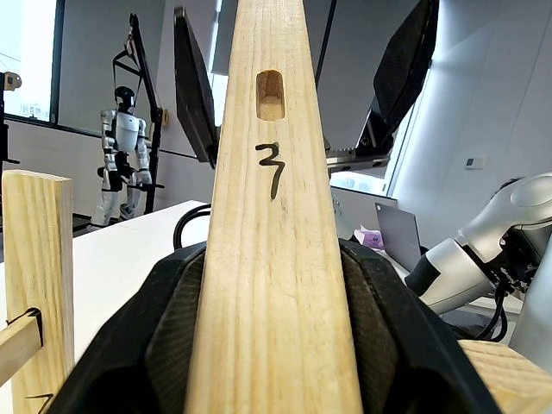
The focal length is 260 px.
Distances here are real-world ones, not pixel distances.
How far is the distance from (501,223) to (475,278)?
0.07 m

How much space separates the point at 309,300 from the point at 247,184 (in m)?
0.04

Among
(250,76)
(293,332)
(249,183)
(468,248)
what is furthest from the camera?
(468,248)

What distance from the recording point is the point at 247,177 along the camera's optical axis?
0.09 meters

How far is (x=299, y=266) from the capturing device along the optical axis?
0.07m

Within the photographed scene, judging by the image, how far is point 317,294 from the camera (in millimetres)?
70

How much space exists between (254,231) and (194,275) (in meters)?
0.02

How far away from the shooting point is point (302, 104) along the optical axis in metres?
0.10

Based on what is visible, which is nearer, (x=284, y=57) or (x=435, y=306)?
(x=284, y=57)

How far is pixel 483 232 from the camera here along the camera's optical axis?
0.996 feet

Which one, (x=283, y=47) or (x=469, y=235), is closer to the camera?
(x=283, y=47)

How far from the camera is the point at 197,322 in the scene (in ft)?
0.23

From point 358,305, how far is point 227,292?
0.04 meters

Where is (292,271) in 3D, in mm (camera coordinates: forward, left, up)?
(73, -5, -13)

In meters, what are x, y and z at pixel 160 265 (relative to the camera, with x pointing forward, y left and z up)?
(0.072, 0.032, -0.011)

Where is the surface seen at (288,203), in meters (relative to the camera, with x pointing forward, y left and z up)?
(0.084, -0.004, 0.007)

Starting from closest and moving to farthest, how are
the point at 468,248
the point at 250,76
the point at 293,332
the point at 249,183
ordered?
the point at 293,332, the point at 249,183, the point at 250,76, the point at 468,248

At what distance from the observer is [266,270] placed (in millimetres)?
74

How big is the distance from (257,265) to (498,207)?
1.129 feet

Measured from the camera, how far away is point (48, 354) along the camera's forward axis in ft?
0.59

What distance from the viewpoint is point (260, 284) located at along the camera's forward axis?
2.82 inches

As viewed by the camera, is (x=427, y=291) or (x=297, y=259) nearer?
(x=297, y=259)

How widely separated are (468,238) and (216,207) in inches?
13.40
